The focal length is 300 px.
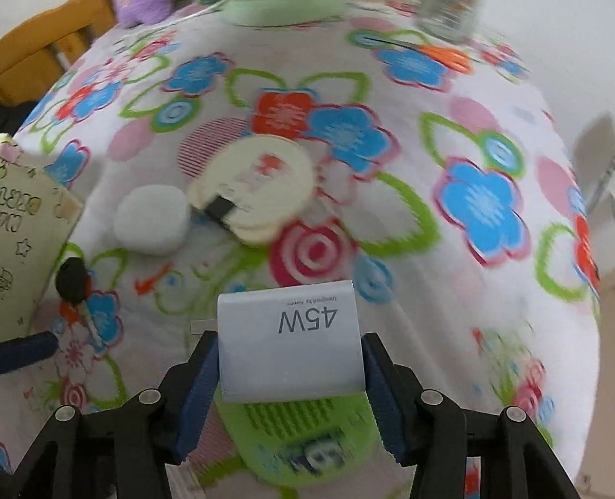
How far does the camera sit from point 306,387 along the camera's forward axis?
0.102 meters

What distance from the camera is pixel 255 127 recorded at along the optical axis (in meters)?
0.215

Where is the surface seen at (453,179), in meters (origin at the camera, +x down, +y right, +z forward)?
(-0.051, 0.105, 0.192)

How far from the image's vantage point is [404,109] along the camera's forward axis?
0.729ft

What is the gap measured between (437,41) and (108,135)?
0.390 m

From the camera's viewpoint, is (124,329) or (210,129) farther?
(210,129)

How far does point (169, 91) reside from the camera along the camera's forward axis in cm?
24.6

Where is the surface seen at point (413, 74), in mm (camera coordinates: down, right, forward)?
(-173, 106, 246)

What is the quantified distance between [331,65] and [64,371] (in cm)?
34.0

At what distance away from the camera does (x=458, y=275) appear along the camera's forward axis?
16.4 centimetres

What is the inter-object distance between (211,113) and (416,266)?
0.199 meters

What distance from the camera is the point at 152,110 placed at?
235 mm

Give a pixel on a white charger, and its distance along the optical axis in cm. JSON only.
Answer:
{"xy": [289, 340], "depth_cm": 10.9}

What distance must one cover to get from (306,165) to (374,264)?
0.076m

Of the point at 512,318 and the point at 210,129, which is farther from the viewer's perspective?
the point at 210,129

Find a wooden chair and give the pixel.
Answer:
(35, 61)

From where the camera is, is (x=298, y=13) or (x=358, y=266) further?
(x=298, y=13)

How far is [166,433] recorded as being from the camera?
6.1cm

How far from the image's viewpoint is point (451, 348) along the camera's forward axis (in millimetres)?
147
